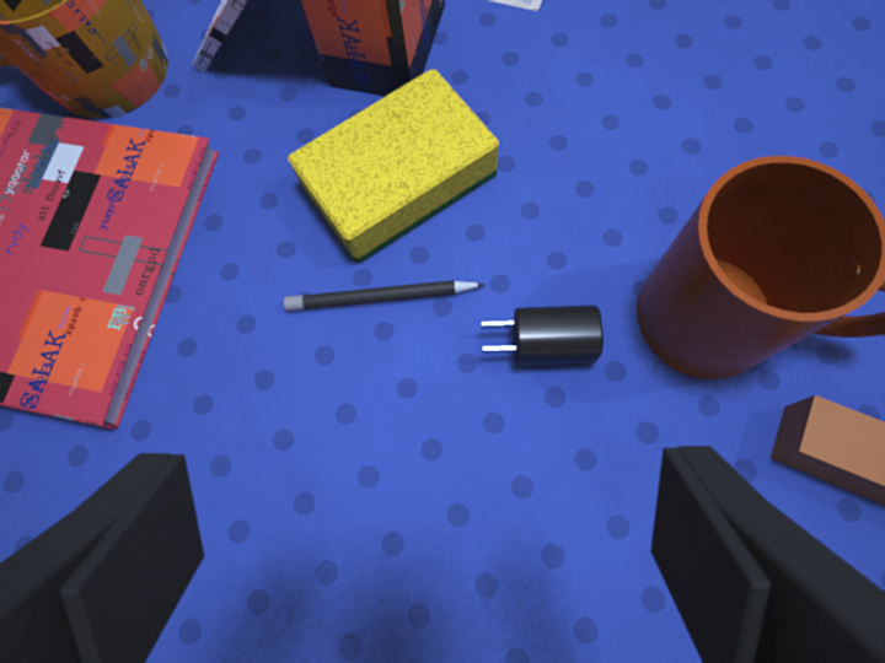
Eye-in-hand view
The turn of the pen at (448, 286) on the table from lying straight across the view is 5°.
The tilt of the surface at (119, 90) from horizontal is 84°.
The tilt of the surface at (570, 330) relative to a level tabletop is 2°.
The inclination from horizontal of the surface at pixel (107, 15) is 89°.
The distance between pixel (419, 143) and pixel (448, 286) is 8 centimetres.
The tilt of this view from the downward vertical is 18°.
